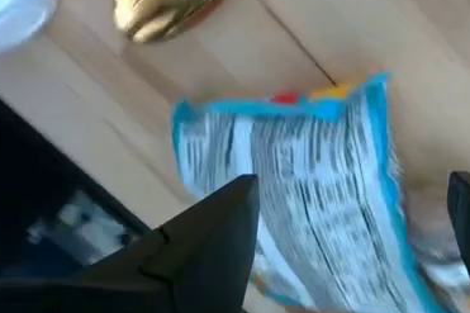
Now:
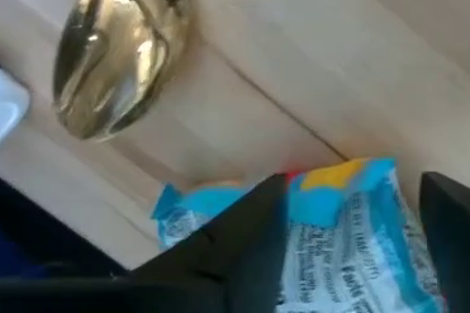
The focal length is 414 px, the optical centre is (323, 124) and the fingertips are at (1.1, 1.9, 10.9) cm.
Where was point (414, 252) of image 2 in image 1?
[389, 147]
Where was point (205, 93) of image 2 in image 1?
[235, 22]
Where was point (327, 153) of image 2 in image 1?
[324, 81]
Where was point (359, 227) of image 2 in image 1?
[359, 118]
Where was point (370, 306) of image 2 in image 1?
[356, 178]
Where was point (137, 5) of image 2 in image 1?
out of view
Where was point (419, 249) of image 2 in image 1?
[392, 147]
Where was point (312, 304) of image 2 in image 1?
[316, 174]
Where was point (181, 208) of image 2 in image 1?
[200, 112]
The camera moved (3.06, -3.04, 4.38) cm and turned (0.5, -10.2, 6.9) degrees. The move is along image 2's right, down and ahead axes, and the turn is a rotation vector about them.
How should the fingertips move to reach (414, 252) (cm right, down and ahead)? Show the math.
Same point in image 1: (389, 147)
Lens distortion: small
Corrected for the turn = (389, 147) rotated by (-0.5, 10.2, -6.9) degrees = (470, 139)
Parallax in y = 139 − 252 = -113 px
Pixels from centre = 139 − 124 = 15 px
Depth = (focal length × move down − pixels from centre × move ahead) / parallax = (414 × (-3.04) − 15 × 4.38) / (-113) = (-1258.56 − 65.7) / (-113) = -1324.26 / (-113) = 11.7 cm
Right of the camera = (x − centre x) × depth / focal length = (414 − 323) × 11.7 / 414 = 2.6 cm
Down from the camera = (y − centre y) × depth / focal length = (252 − 124) × 11.7 / 414 = 3.6 cm
Offset = (right, down, depth) − fingertips = (2.6, 3.6, 11.7) − (1.1, 1.9, 10.9) = (1.5, 1.7, 0.8) cm
Between the fingers? no
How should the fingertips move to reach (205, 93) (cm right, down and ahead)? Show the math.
Same point in image 1: (235, 22)
Lens distortion: small
Corrected for the turn = (235, 22) rotated by (-0.5, 10.2, -6.9) degrees = (299, 35)
Parallax in x = 299 − 205 = 94 px
Pixels from centre = 299 − 323 = -24 px
Depth = (focal length × move right − pixels from centre × move ahead) / parallax = (414 × 3.06 − (-24) × 4.38) / 94 = (1266.84 − (-105.12)) / 94 = 1371.96 / 94 = 14.6 cm
Right of the camera = (x − centre x) × depth / focal length = (205 − 323) × 14.6 / 414 = -4.2 cm
Down from the camera = (y − centre y) × depth / focal length = (93 − 124) × 14.6 / 414 = -1.1 cm
Offset = (right, down, depth) − fingertips = (-4.2, -1.1, 14.6) − (1.1, 1.9, 10.9) = (-5.3, -3.0, 3.7) cm
Between the fingers? no
